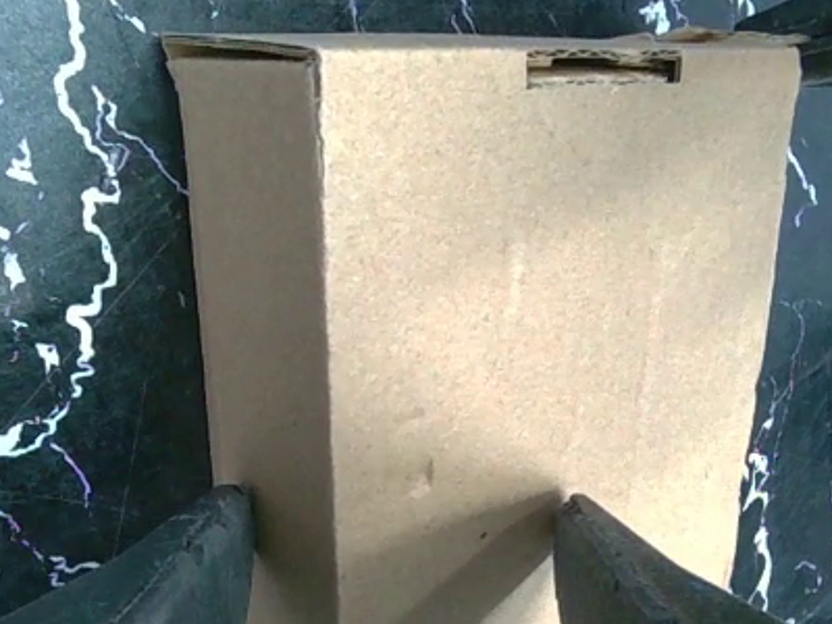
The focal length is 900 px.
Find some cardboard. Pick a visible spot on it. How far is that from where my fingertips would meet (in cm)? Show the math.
Where the fingertips would meet: at (399, 506), depth ≈ 14.9 cm
Cardboard: at (487, 202), depth ≈ 11.8 cm
Forward = object depth - fingertip depth = 11.8 - 14.9 = -3.1 cm
Right of the fingertips ≈ 1.2 cm
Down from the fingertips ≈ -4.3 cm
Distance = sqrt(forward^2 + right^2 + down^2) = sqrt((-3.1)^2 + 1.2^2 + (-4.3)^2) = 5.4 cm
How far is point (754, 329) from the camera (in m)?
0.161
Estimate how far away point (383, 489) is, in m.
0.123
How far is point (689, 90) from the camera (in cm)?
13.3
